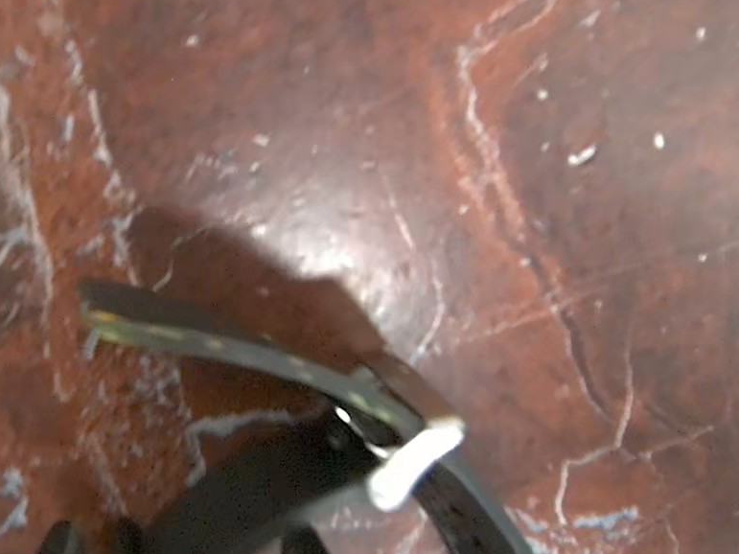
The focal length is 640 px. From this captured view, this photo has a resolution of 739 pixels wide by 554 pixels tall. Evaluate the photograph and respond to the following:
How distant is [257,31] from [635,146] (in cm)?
6.2

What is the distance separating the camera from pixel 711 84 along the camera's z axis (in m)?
0.11

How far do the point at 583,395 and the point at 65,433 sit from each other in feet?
0.28

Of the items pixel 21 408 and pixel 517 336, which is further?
pixel 517 336

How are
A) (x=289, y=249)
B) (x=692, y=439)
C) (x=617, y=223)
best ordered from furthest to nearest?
(x=692, y=439), (x=617, y=223), (x=289, y=249)

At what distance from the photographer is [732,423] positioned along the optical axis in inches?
5.61

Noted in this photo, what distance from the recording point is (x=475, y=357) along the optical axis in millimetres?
115

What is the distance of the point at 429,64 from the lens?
0.09 m

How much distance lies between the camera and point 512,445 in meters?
0.12

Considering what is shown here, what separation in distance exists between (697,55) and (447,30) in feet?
0.13

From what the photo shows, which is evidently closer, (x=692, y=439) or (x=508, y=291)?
(x=508, y=291)

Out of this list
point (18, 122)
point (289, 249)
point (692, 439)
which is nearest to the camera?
point (18, 122)

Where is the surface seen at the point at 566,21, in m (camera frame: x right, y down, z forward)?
(0.027, -0.035, 0.100)

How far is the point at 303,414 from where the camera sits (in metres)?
0.11

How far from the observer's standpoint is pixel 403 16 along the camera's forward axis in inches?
3.53

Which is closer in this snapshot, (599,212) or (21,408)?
(21,408)

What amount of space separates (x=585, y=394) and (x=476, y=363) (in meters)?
0.02

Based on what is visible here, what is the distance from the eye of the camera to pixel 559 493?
0.13 metres

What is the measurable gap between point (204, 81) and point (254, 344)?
0.04 m

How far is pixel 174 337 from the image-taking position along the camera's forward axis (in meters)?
0.09

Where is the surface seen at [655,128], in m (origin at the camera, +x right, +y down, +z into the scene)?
(0.041, -0.022, 0.113)

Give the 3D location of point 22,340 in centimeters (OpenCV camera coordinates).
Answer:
(-4.8, 0.9, 8.3)

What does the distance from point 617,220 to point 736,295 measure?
0.03 meters
